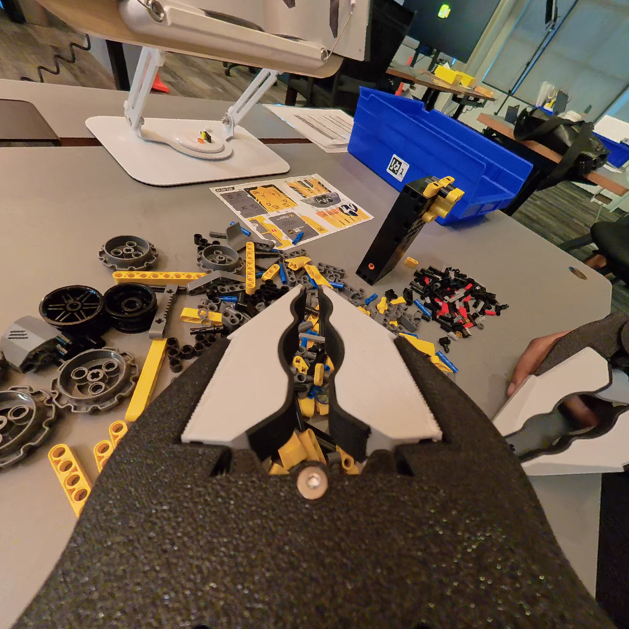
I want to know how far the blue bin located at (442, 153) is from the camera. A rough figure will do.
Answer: about 405 millimeters
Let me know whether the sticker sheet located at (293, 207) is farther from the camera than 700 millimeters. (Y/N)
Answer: N
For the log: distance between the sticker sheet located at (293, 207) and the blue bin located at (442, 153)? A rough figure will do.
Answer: about 255 millimeters
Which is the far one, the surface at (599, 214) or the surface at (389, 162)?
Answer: the surface at (599, 214)
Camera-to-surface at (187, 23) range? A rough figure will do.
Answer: about 199 millimeters
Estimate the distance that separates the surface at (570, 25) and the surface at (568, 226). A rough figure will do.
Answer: about 4078 millimeters
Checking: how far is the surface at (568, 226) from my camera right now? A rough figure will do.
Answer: about 3220 millimeters
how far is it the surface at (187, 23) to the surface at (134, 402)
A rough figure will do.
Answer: about 274 millimeters
